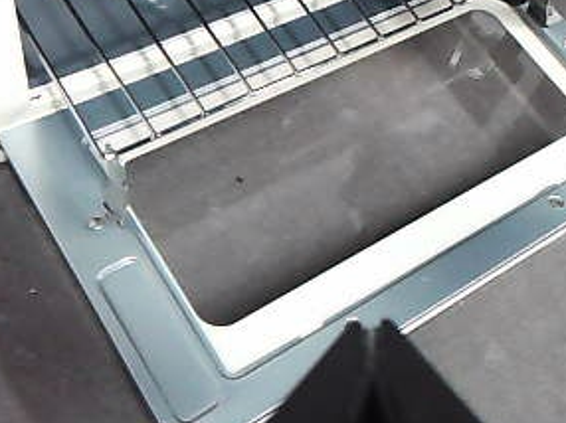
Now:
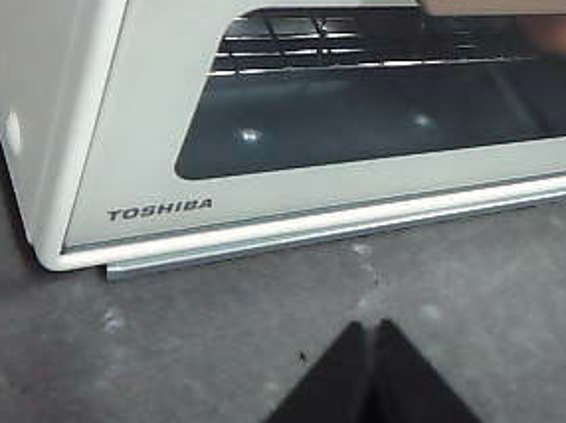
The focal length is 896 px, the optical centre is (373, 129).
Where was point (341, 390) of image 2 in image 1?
on the gripper
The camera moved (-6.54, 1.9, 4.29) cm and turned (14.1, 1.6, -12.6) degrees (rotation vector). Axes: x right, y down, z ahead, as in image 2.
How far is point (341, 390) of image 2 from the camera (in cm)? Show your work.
Same point in image 1: it moves with the camera, so can't triangulate
Depth by eye ~ 9.9 cm
